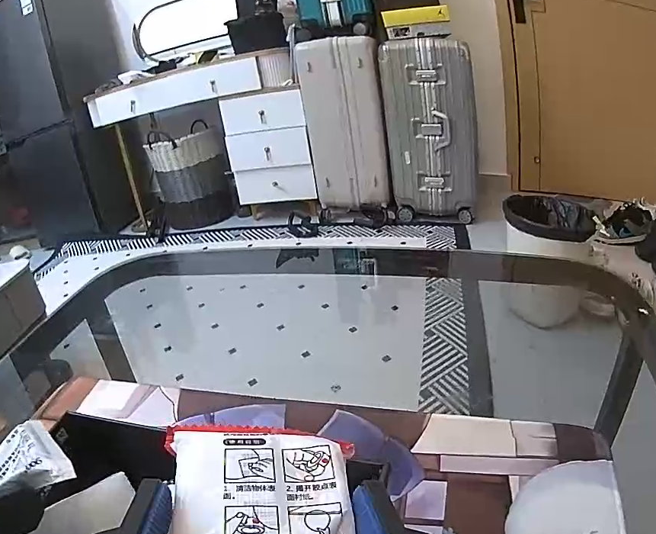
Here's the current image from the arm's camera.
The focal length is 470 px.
pixel x=361, y=15 camera range	1.6 metres.
Distance (pixel x=551, y=191, pixel x=604, y=321)	2.0 metres.
pixel x=551, y=191/pixel x=270, y=51 closer to camera	Pixel x=270, y=51.
pixel x=500, y=209 camera depth	2.0 metres.
pixel x=604, y=321 distance to camera	0.4 metres.
pixel x=132, y=2 z-depth	2.0 metres.
